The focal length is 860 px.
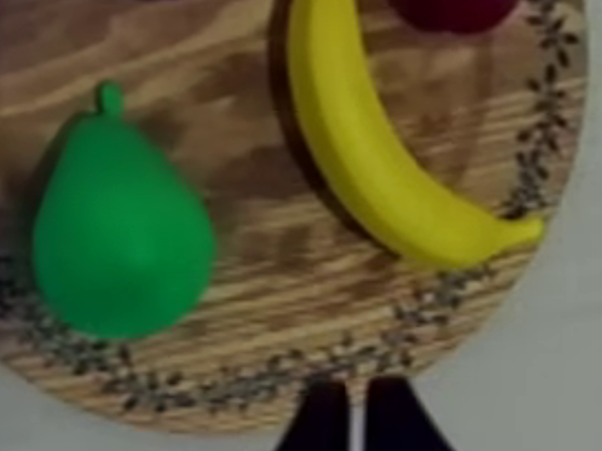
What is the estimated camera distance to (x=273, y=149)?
0.385m

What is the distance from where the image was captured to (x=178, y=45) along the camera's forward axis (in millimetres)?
369

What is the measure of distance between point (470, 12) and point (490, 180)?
8.9cm

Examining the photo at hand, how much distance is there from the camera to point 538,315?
43.8cm

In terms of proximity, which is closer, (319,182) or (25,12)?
(25,12)

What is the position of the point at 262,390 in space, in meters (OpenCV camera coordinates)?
(-0.018, 0.075, 0.389)

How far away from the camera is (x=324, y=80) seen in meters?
0.357

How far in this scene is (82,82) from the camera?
1.175ft

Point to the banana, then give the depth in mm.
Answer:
(366, 120), 361 mm

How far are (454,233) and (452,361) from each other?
0.258 feet

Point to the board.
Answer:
[231,142]

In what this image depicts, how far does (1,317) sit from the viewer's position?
348 mm

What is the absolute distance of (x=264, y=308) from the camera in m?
0.389

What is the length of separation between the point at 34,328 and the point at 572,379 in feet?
0.922

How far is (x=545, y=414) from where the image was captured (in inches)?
17.42

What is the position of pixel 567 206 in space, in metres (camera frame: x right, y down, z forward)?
(0.140, -0.010, 0.438)

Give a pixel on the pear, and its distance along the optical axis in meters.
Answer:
[122, 237], 0.316 meters

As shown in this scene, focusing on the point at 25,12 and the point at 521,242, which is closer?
the point at 25,12

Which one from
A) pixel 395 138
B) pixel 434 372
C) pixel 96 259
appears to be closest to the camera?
pixel 96 259

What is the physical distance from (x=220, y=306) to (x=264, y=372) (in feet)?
0.122
